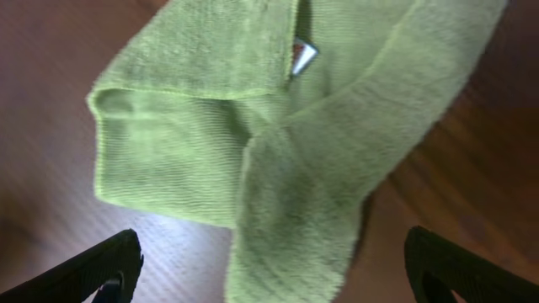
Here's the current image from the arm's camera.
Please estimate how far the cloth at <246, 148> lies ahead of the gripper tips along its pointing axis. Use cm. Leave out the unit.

9

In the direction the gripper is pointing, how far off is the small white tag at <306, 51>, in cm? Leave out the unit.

12

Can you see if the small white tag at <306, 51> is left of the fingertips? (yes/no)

No

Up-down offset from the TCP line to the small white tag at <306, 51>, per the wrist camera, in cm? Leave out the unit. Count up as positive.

+6

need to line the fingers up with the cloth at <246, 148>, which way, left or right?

left

